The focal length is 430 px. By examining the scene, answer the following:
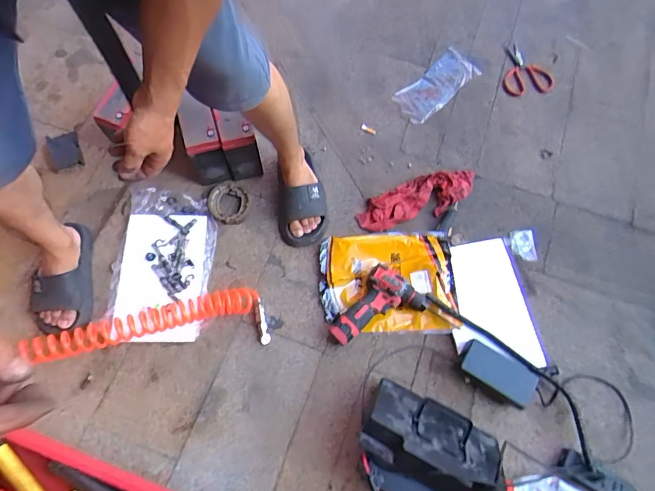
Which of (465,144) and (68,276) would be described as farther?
(465,144)

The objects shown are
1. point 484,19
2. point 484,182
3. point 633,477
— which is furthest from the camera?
point 484,19

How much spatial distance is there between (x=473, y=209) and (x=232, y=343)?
0.65m

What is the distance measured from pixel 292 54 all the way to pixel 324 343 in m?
0.78

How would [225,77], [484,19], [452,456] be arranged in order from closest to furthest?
[225,77], [452,456], [484,19]

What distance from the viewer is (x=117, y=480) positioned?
751 millimetres

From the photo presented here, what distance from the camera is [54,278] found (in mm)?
906

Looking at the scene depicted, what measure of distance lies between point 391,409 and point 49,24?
1.31 metres

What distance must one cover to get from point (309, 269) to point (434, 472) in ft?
1.56

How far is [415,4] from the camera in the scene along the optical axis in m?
1.20

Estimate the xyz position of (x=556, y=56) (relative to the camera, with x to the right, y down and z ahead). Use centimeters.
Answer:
(66.2, -54.6, 122.9)

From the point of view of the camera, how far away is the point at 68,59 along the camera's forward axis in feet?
3.84

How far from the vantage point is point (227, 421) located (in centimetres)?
87.8

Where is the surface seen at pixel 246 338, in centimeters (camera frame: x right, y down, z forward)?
(-17.5, 20.1, 92.5)

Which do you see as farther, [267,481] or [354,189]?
[354,189]

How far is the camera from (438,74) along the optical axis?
1.15 m

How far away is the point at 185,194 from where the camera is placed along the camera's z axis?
1024 millimetres

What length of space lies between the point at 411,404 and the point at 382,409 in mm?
76

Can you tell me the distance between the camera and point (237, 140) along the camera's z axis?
0.92 m

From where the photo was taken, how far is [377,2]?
3.999 ft

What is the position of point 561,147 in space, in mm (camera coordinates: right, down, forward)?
(613, -257, 1113)

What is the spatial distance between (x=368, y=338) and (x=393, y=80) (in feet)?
2.25

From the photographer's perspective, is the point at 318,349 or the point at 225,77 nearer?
the point at 225,77
